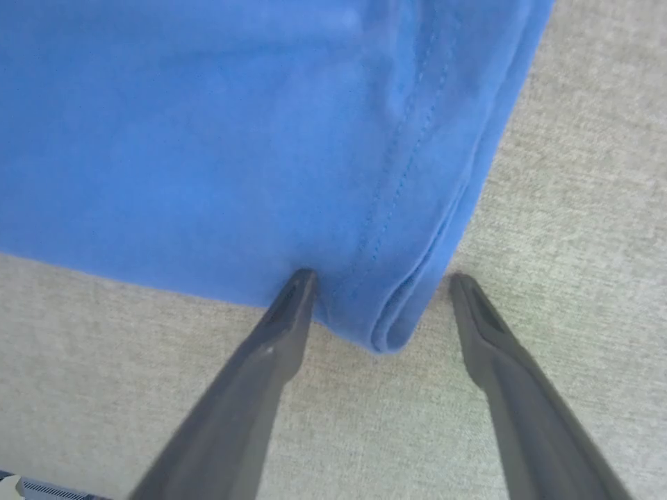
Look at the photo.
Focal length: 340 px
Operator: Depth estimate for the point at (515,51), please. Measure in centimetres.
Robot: 7 cm.
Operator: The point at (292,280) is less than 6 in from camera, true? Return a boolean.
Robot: True
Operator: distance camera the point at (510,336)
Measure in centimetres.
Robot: 8 cm.
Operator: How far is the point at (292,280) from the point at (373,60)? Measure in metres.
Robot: 0.06 m.
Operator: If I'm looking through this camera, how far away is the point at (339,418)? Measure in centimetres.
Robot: 11 cm.
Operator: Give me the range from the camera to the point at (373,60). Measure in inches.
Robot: 3 in.
